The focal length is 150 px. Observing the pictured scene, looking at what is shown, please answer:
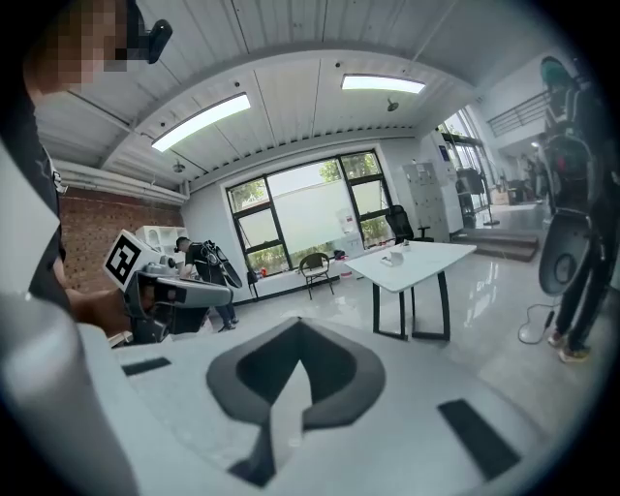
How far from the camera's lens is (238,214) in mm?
3028

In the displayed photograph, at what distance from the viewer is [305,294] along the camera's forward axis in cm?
269.5

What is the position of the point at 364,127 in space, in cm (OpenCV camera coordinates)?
(130.4, -251.8, 243.6)

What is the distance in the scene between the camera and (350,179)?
9.868 ft

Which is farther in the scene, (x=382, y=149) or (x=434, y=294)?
(x=382, y=149)

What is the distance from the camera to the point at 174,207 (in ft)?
8.192

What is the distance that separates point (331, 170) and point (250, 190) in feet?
6.139

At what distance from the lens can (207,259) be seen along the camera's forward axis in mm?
1816

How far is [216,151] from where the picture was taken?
2021 millimetres

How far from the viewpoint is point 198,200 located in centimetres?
269.1

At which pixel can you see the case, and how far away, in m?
(395, 258), 0.876 m

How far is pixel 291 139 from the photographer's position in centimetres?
240.7

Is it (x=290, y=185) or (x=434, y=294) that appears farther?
(x=290, y=185)

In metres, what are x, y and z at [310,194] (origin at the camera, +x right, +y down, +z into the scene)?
(0.163, -1.138, 3.059)

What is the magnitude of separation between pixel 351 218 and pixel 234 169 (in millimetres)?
2451

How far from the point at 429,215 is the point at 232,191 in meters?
4.253

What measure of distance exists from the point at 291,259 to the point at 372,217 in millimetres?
2078

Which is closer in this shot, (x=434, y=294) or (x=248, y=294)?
(x=434, y=294)
